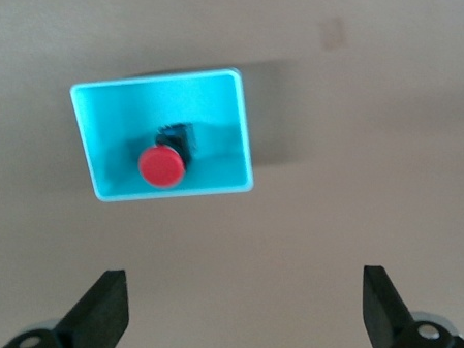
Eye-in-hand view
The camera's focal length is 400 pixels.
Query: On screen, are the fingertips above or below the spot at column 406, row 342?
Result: The fingertips appear above the spot at column 406, row 342 in the photo.
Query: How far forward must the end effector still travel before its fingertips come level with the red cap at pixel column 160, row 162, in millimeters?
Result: 181 mm along the approach axis.
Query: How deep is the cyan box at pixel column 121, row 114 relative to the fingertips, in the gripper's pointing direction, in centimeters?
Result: Roughly 25.2 cm ahead of the tips.
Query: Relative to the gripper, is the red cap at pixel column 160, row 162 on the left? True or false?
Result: true
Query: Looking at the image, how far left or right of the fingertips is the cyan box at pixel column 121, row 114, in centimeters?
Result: Just about 14.6 cm to the left.
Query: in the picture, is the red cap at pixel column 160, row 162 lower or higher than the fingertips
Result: The red cap at pixel column 160, row 162 is higher in the picture.
